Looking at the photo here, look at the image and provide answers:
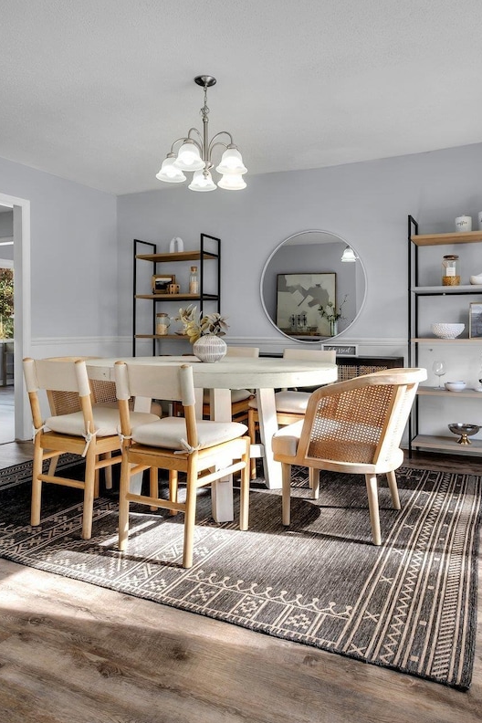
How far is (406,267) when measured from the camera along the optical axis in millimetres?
4431

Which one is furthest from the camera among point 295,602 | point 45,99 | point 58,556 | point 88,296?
point 88,296

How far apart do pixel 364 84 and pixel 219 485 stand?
2.44 meters

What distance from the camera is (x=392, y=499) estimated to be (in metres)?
3.10

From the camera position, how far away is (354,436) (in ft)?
8.16

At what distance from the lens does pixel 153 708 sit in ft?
4.75

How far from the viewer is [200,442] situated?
238 cm

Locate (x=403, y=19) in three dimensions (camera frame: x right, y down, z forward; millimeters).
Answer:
(756, -1585, 2435)

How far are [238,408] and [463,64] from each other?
242 cm

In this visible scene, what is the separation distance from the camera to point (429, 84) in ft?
10.2

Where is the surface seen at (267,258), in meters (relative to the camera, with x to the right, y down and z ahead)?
(0.25, -0.96, 5.01)

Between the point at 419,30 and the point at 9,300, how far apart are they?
8321 millimetres

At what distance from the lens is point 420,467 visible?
12.7 feet

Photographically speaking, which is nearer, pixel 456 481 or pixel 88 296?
pixel 456 481

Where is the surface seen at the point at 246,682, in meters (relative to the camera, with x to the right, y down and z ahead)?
(0.02, 0.91, 1.55)

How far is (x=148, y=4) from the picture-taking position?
2344mm

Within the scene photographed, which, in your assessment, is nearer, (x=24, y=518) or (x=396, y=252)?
(x=24, y=518)

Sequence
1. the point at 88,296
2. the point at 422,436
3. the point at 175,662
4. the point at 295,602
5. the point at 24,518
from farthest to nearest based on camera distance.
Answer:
1. the point at 88,296
2. the point at 422,436
3. the point at 24,518
4. the point at 295,602
5. the point at 175,662

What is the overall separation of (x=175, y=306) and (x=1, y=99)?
2592 mm

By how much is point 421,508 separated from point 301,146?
285 centimetres

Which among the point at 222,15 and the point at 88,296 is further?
the point at 88,296

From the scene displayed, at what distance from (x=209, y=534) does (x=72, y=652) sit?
1.00 m

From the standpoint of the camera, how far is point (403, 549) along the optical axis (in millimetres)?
2428
